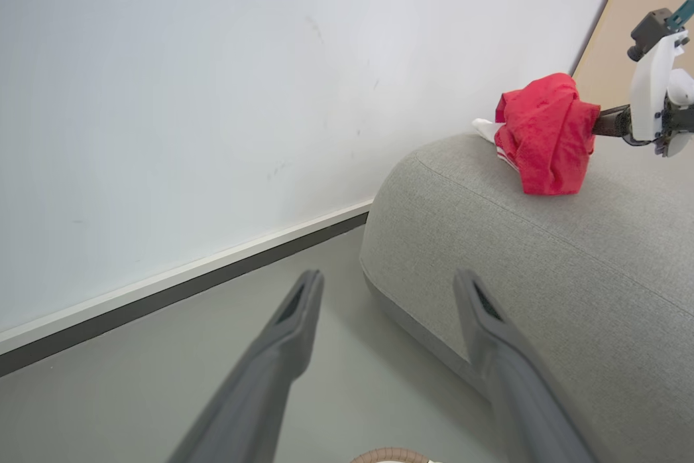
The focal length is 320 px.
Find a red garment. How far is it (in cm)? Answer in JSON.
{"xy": [546, 138], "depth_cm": 36.1}
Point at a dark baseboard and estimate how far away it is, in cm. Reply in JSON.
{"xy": [57, 342], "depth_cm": 43.8}
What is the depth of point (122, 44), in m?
0.33
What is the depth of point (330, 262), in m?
0.73
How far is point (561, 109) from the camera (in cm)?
36.3
